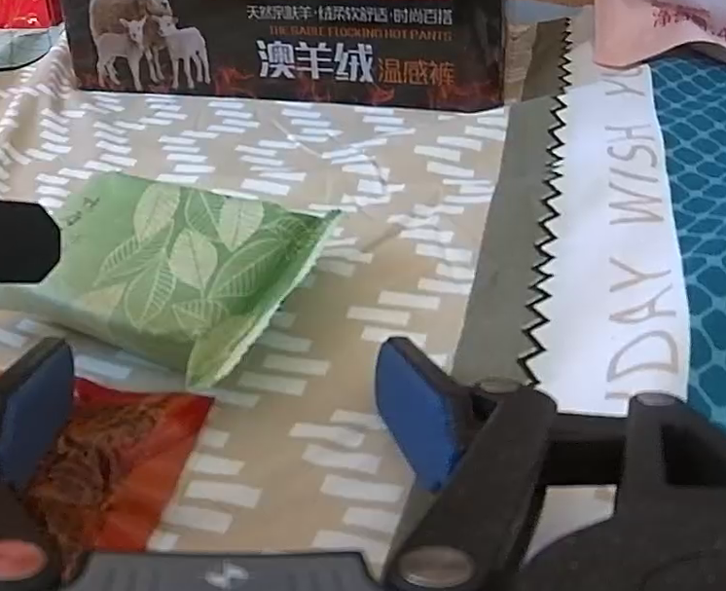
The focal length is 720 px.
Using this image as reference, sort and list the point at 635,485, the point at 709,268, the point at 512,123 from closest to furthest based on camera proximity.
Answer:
the point at 635,485, the point at 709,268, the point at 512,123

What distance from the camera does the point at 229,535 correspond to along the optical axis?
0.139 meters

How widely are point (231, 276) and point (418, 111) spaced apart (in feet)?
0.465

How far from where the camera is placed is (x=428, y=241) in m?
0.210

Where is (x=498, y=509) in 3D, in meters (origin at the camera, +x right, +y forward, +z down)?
(0.015, 0.072, 0.022)

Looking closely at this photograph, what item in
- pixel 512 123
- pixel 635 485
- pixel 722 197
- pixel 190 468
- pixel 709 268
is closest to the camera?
pixel 635 485

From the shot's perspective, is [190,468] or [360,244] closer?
[190,468]

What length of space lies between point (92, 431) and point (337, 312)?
2.72 inches

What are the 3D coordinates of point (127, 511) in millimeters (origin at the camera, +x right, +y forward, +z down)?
(-47, 142, 46)

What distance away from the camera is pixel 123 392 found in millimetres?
168

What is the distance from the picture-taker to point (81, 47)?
30.6 cm

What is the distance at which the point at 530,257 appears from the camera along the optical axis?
0.202 meters

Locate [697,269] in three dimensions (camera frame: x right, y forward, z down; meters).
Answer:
(0.094, 0.189, -0.004)

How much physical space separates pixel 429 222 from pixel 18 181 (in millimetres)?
155

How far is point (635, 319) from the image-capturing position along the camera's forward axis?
0.583 feet

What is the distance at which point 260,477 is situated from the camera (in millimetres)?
150

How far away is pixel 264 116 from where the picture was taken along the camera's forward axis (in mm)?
286

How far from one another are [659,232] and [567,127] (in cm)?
6.5

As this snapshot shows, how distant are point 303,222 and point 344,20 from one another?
123 mm

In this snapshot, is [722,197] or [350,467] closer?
[350,467]

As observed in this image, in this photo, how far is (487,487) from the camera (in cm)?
7.6

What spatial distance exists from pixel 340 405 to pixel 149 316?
4.9cm

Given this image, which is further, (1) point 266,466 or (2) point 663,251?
(2) point 663,251
